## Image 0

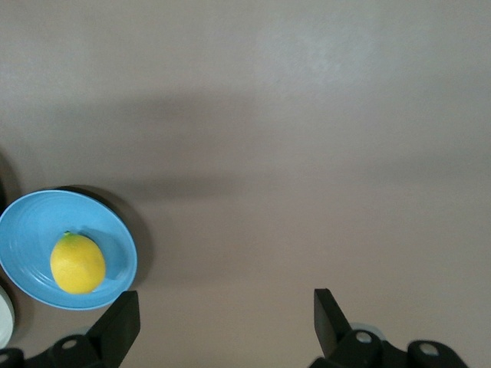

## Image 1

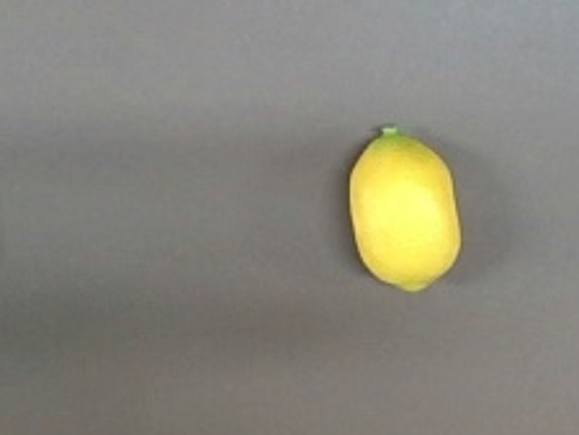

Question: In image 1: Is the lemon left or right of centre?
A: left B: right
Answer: B

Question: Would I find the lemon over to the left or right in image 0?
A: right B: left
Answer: B

